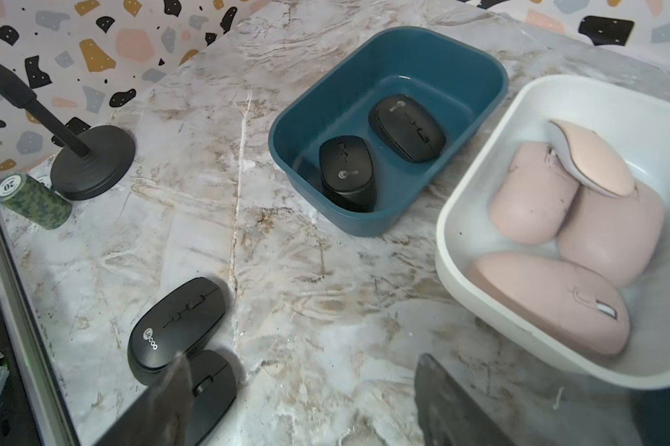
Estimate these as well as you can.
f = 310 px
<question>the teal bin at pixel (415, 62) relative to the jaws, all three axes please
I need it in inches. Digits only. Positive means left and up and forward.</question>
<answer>-5.5, 2.3, 14.4</answer>
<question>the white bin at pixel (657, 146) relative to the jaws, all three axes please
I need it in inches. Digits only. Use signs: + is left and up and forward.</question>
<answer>-12.8, 0.1, 8.4</answer>
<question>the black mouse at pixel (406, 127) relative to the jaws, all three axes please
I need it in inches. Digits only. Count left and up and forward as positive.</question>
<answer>-4.4, 0.1, 11.0</answer>
